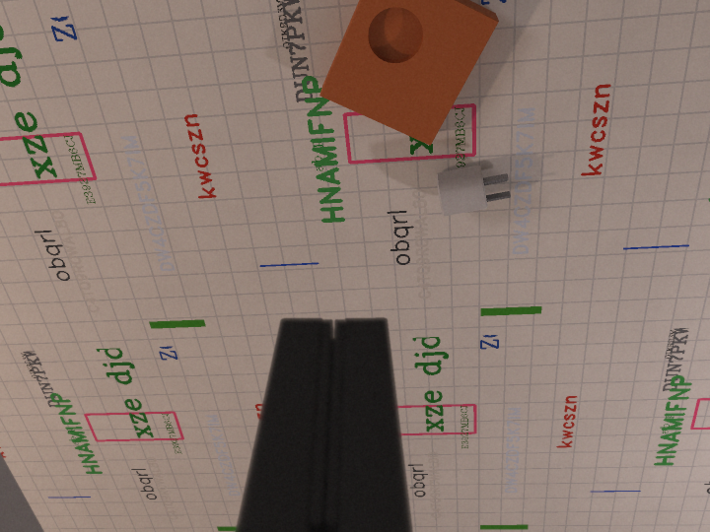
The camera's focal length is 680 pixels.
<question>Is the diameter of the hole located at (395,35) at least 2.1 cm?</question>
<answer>yes</answer>
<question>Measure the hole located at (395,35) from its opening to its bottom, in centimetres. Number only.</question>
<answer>0.7</answer>
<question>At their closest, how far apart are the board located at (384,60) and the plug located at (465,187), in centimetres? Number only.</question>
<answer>2.5</answer>
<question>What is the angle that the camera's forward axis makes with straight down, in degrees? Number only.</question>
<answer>34</answer>
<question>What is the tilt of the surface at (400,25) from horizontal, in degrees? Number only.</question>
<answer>0</answer>
